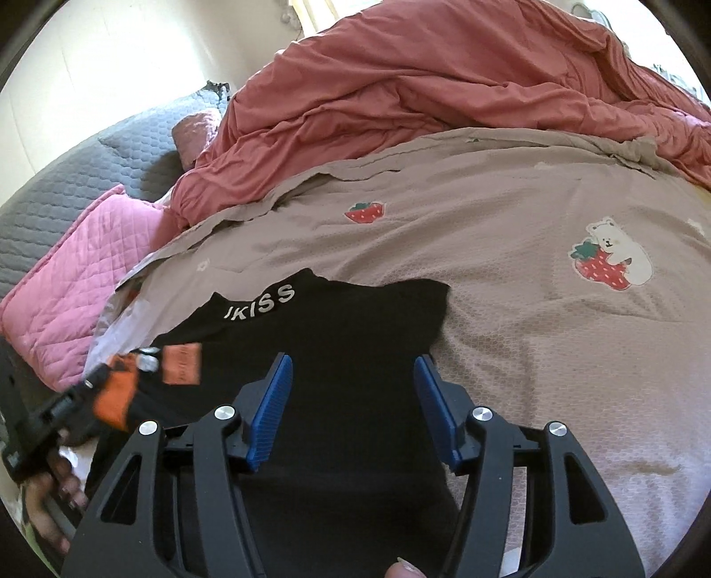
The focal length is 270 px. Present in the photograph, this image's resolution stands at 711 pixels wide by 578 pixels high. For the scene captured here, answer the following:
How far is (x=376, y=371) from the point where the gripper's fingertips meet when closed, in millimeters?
56

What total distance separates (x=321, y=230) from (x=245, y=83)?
0.479 m

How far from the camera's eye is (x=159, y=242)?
63.1 centimetres

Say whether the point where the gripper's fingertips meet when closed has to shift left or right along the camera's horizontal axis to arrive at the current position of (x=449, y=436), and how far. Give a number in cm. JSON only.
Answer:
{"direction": "right", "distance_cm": 2.8}

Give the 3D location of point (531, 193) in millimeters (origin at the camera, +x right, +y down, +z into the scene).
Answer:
(218, -121, 265)

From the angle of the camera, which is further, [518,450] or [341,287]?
[341,287]

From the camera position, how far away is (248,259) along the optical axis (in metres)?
0.383

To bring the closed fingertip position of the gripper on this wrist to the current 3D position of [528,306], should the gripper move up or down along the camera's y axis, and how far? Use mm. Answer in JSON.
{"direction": "up", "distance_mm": 26}

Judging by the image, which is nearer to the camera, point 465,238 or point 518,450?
point 518,450

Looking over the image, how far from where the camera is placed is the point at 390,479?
0.125 meters

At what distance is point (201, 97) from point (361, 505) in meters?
1.962

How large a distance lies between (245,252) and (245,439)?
0.377 metres

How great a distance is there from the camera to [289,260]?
1.127 feet

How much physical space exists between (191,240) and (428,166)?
48.4cm

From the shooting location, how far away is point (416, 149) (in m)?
0.404

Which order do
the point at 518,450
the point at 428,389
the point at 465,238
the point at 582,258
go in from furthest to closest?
1. the point at 465,238
2. the point at 582,258
3. the point at 428,389
4. the point at 518,450

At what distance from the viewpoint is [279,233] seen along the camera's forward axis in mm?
401

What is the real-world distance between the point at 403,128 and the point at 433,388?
0.523 meters

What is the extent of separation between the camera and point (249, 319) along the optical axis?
0.275m

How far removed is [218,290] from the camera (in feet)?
1.183

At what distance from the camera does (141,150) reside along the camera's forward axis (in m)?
0.788

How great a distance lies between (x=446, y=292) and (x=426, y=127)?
40.9cm

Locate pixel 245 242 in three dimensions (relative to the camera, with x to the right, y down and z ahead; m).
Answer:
(-0.183, -0.086, 0.433)

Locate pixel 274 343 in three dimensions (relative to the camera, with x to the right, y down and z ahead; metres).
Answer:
(-0.071, 0.046, 0.237)

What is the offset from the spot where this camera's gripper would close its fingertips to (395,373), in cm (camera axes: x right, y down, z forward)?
(2.7, 1.7, 4.5)

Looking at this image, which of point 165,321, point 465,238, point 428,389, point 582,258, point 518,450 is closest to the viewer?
point 518,450

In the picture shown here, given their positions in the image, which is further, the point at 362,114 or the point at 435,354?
the point at 362,114
